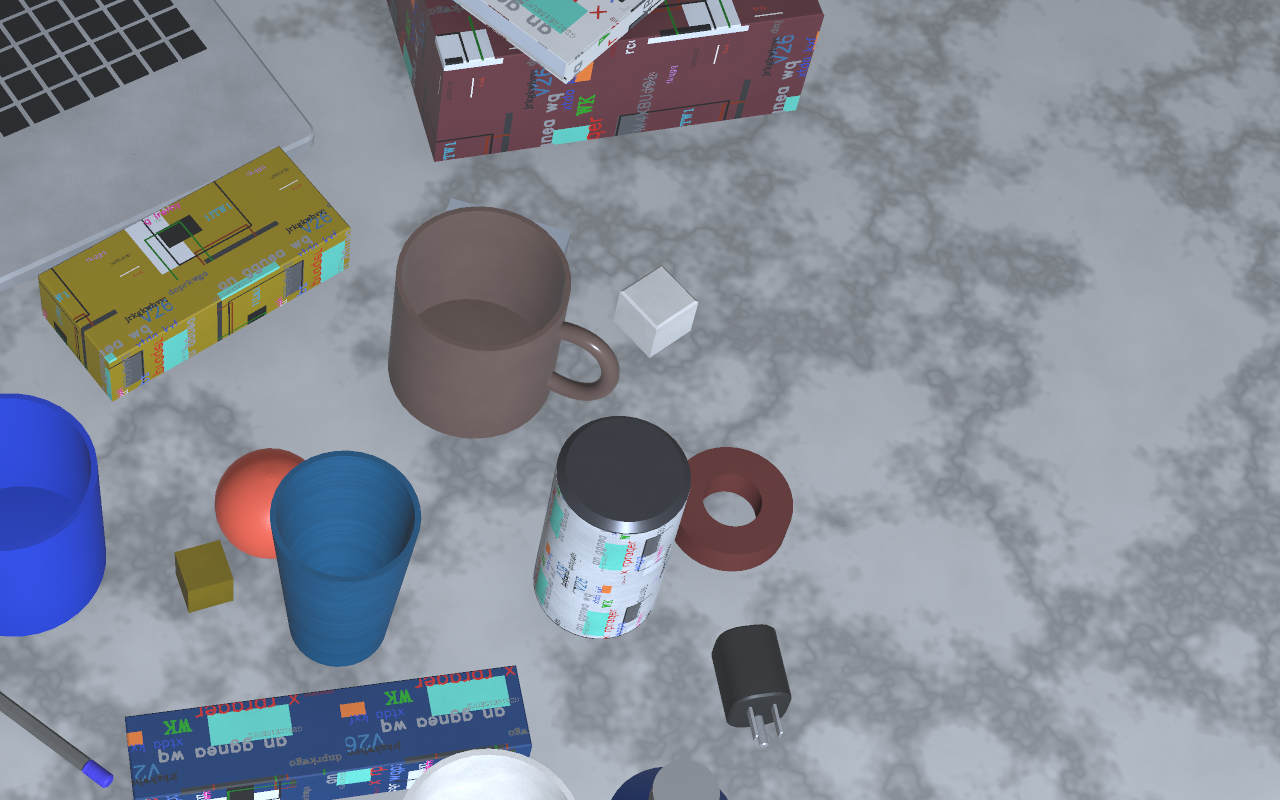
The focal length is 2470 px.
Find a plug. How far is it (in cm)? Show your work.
Pixel: (751, 679)
Edge pixels: (740, 627), (767, 745)
Span in pixels = sqrt((767 - 740)^2 + (745 - 627)^2) = 121 px
Physical span: about 6.1 cm
Distance from the camera = focal length * physical span / span in pixels = 2470 * 6.1 / 121 = 124.5 cm
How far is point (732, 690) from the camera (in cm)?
124.3
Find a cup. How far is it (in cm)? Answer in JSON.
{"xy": [344, 538], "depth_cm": 124.5}
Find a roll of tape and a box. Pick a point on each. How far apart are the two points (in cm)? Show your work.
Roll of tape: at (751, 486), depth: about 132.7 cm
Box: at (325, 739), depth: about 119.6 cm
Gap across the image: about 24.3 cm
Depth gap = 132.7 - 119.6 = 13.1 cm
Straight-line distance = sqrt(gap across the image^2 + depth gap^2) = sqrt(24.3^2 + 13.1^2) = 27.6 cm
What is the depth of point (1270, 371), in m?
1.433
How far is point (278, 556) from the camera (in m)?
1.175
